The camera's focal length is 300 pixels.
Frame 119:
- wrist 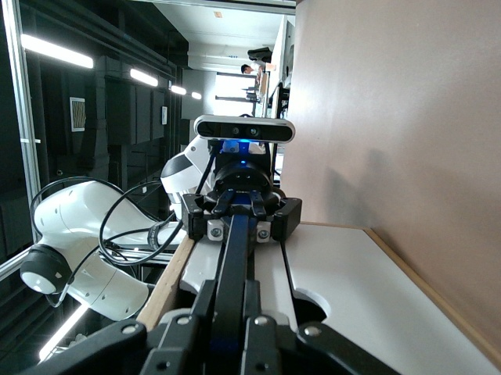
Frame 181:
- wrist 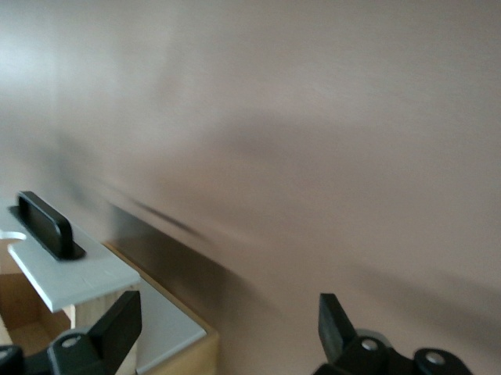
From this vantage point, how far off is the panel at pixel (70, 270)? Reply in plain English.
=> I'd estimate 30.1cm.
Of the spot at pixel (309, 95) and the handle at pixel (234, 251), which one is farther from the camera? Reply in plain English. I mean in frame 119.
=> The more distant is the spot at pixel (309, 95).
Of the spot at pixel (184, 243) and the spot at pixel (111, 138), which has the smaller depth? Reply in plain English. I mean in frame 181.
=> Closer: the spot at pixel (184, 243)
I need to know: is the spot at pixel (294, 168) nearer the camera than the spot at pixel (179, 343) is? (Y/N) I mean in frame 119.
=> N
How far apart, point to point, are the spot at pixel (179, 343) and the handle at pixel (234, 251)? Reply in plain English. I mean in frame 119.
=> Somewhere around 8.5cm.
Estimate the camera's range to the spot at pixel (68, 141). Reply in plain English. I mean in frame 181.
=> Maybe 70.9cm.
